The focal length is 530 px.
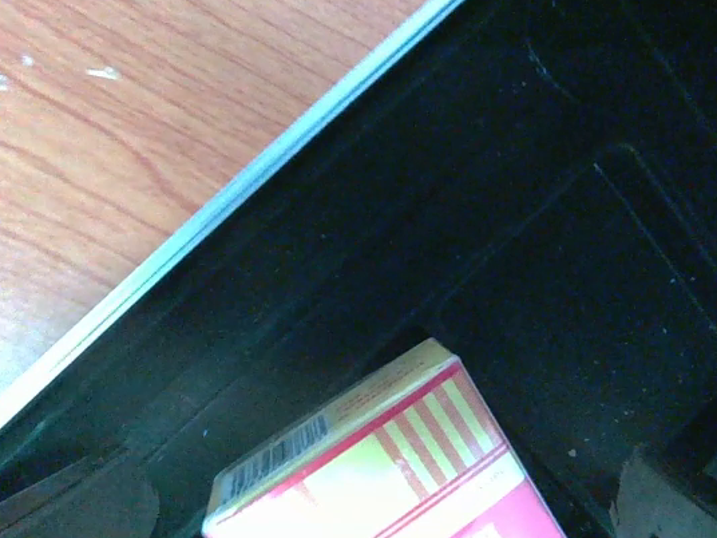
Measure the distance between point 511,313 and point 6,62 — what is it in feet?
0.472

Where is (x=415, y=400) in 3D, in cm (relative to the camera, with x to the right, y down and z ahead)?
(1.2, 2.9, 11.3)

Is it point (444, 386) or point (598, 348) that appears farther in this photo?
point (598, 348)

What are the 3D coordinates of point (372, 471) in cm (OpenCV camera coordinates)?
(0.3, 4.4, 11.2)

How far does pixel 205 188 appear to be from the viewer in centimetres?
14.1

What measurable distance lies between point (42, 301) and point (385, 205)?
93mm

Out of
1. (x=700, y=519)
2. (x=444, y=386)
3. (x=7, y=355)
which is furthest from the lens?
(x=7, y=355)

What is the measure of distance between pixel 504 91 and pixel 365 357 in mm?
81

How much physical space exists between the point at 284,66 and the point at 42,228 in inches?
2.95

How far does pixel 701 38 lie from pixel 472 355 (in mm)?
93

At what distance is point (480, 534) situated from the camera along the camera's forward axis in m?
0.117

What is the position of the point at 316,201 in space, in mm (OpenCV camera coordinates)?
(-11, -17, 136)

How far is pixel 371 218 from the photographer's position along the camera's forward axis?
139mm

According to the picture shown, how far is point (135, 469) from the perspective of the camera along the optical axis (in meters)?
0.085

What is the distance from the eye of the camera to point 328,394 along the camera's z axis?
0.142 metres

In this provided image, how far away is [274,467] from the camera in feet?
0.379

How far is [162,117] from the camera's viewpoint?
0.138 metres

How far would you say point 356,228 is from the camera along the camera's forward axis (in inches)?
5.47

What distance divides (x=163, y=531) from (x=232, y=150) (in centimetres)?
10.2

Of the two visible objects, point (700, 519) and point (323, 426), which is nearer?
point (700, 519)

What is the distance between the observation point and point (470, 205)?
144mm

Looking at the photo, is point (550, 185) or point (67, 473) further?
point (550, 185)

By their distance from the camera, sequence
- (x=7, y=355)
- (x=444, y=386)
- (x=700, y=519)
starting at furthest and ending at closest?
(x=7, y=355) > (x=444, y=386) > (x=700, y=519)
